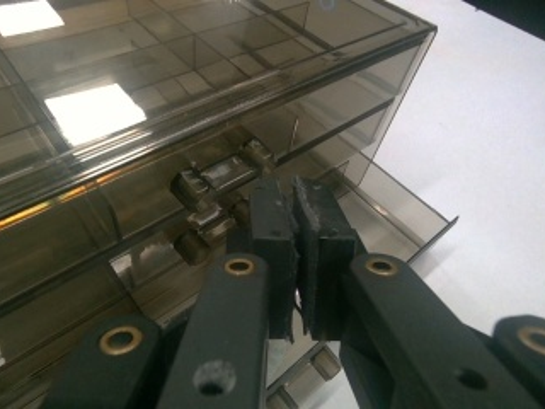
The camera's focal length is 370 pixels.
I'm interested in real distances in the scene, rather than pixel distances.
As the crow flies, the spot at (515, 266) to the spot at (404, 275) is 8 inches.
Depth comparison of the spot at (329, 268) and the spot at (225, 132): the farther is the spot at (225, 132).
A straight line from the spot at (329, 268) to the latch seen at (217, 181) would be 2 inches long.
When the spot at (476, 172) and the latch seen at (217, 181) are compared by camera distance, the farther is the spot at (476, 172).
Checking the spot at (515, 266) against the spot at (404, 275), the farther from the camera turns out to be the spot at (515, 266).
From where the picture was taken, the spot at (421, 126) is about 12 inches away.
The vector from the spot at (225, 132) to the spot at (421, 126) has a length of 9 inches.
